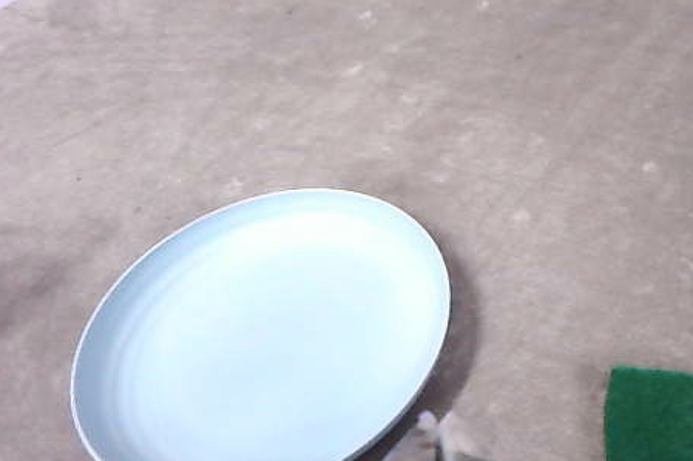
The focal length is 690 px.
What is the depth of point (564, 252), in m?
0.391
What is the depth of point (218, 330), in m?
0.389
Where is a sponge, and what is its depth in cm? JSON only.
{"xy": [690, 437], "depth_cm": 27.3}
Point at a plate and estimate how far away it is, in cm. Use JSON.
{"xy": [270, 336], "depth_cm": 38.0}
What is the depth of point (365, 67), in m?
0.546
